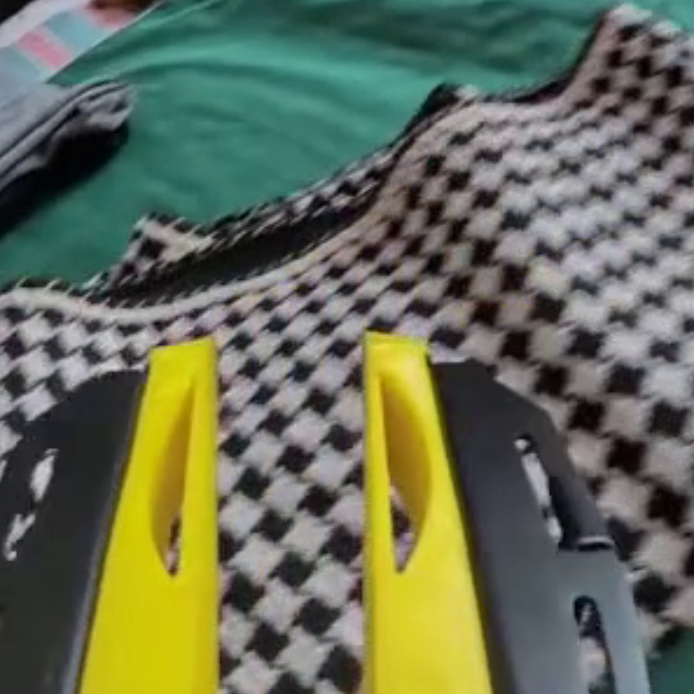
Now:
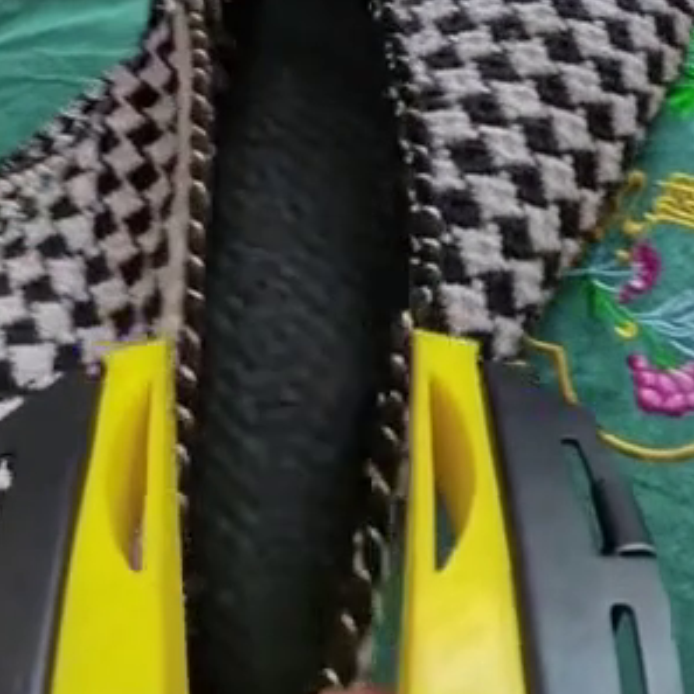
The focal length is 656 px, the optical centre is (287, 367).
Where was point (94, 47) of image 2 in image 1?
[328, 109]
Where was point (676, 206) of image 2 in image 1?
out of view
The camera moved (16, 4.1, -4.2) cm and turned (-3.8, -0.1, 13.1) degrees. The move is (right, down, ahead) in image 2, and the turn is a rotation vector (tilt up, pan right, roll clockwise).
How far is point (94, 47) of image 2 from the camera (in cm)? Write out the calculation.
In image 1: (328, 109)
Lens distortion: too large to triangulate
Depth by eye ≈ 55.6 cm
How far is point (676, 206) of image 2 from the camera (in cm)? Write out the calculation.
In image 1: out of view, so can't triangulate
Depth by eye ≈ 24.1 cm
